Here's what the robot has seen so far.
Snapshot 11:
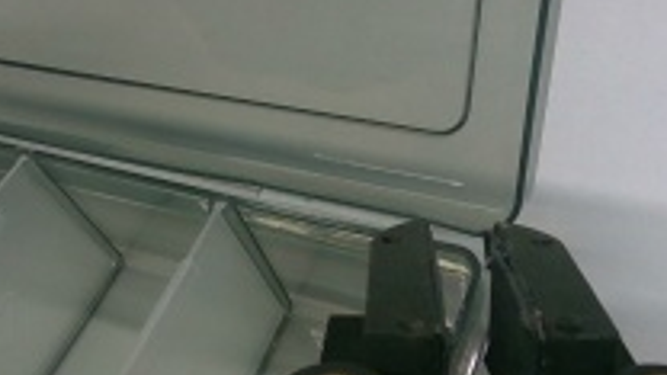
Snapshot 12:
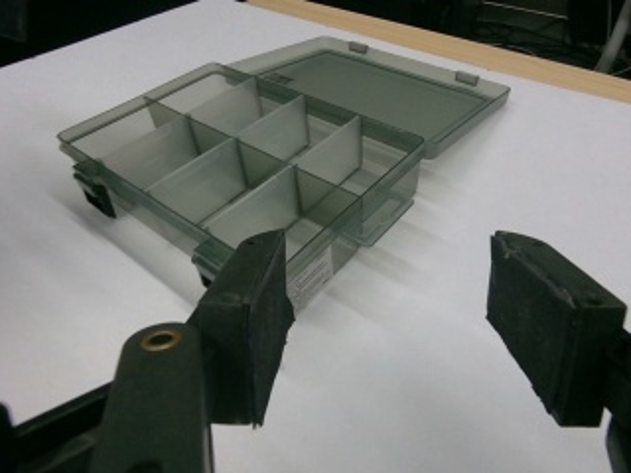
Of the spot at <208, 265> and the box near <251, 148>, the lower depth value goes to the spot at <208, 265>.
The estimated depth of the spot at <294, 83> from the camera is thirty-nine centimetres.
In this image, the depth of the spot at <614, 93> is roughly thirty-eight centimetres.
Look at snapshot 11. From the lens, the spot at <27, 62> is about seventeen centimetres away.
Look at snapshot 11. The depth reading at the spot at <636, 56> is eighteen centimetres.
